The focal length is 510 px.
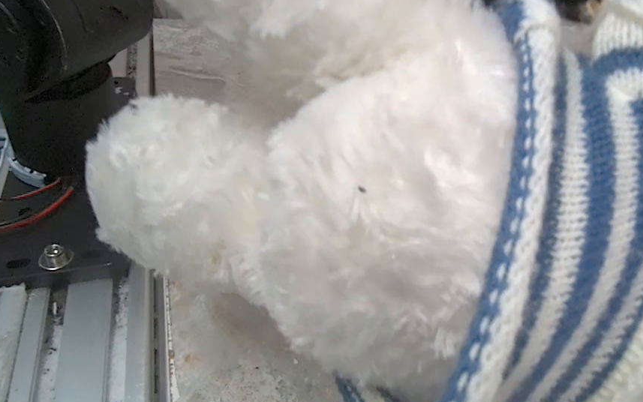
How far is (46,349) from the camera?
11.63 inches

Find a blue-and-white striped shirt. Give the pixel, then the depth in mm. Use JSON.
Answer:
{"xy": [587, 222], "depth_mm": 85}

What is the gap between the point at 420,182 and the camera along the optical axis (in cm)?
8.7

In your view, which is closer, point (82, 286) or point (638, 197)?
point (638, 197)

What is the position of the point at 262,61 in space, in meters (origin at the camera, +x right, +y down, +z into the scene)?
(-0.013, -0.031, 0.125)

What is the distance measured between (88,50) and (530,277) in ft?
0.91

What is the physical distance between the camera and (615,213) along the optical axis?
87 millimetres

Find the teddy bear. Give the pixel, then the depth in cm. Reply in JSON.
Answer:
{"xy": [338, 199], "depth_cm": 9.1}

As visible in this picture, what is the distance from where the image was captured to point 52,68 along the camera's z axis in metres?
0.29

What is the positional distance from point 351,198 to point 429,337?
28mm

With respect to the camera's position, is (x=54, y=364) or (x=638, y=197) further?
(x=54, y=364)

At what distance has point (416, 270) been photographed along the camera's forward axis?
8.8cm

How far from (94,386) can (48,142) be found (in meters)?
0.14

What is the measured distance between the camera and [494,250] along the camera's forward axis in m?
0.08

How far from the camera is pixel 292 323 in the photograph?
105 millimetres

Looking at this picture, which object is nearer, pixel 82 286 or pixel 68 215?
pixel 82 286

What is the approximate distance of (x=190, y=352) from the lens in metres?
0.29

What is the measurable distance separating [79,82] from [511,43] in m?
0.29

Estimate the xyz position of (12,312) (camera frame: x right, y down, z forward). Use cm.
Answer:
(-15.7, 5.3, 30.2)
